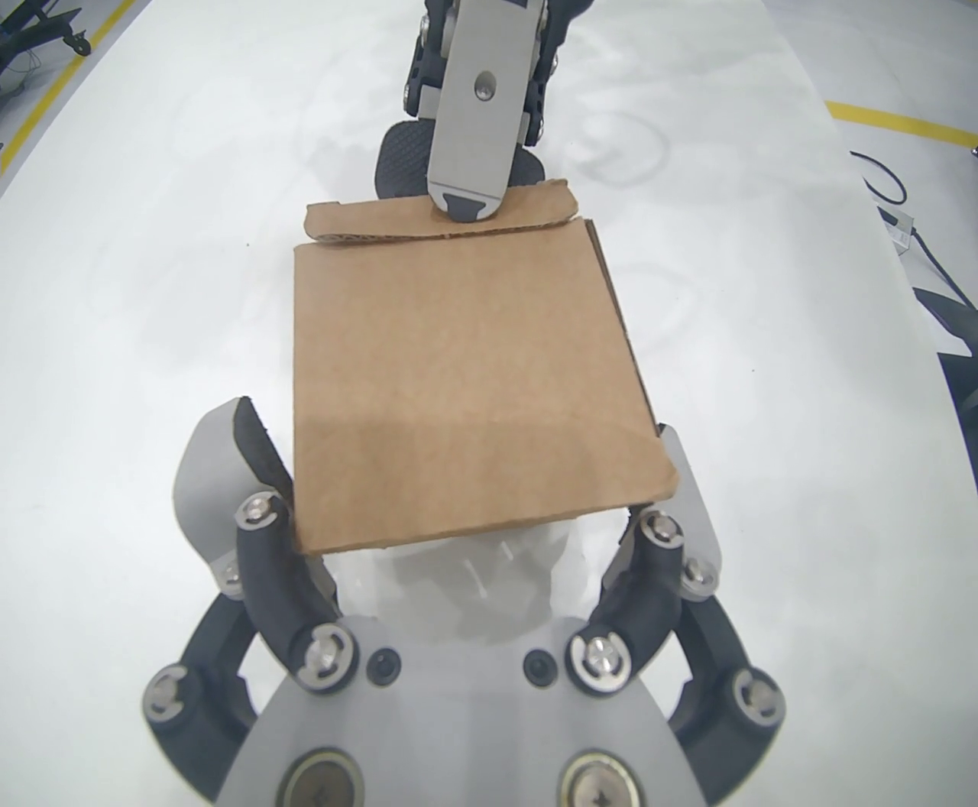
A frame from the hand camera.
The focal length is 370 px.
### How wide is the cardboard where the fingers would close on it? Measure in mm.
86mm.

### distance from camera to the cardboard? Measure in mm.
91mm.

